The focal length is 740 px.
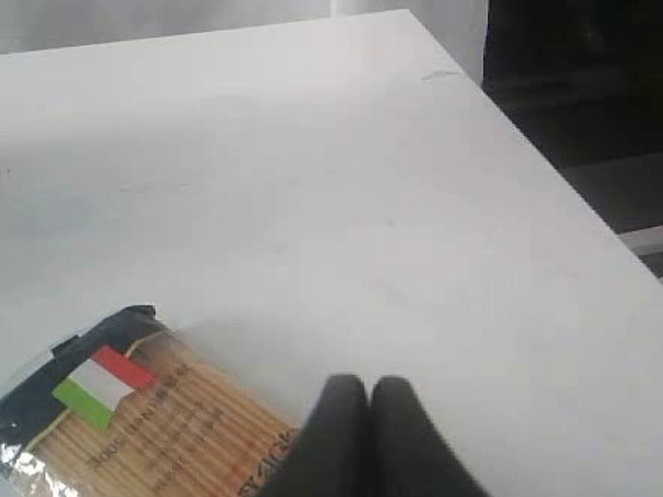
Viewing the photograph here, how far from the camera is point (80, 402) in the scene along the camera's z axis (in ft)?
1.054

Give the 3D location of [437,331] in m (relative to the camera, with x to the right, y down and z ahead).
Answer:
(0.054, 0.043, 0.381)

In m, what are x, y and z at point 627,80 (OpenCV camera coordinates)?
(0.678, -0.384, 1.685)

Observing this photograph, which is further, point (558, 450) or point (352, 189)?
point (352, 189)

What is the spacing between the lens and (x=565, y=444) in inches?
12.81

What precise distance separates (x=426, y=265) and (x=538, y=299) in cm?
6.5

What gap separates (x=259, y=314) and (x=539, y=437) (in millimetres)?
153

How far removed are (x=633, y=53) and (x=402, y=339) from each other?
5.461 feet

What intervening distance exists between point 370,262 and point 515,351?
9.9 centimetres

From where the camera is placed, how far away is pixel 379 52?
64.8cm

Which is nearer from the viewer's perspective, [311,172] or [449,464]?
[449,464]

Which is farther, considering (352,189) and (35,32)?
(35,32)

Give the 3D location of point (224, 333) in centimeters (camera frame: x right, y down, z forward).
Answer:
(-5.5, 4.3, 38.5)

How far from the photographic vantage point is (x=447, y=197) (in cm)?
47.2

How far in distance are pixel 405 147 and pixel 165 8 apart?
0.342 meters

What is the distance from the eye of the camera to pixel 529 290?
0.401 metres

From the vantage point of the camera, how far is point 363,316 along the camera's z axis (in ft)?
1.281

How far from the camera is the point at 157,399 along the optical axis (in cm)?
31.6

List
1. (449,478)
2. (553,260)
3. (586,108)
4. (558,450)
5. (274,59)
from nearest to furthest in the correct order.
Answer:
1. (449,478)
2. (558,450)
3. (553,260)
4. (274,59)
5. (586,108)

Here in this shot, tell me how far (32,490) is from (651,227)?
1.157 meters

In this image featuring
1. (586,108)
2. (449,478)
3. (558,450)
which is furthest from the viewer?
(586,108)

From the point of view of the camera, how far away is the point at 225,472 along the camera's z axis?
0.938ft

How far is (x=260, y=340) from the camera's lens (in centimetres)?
37.9
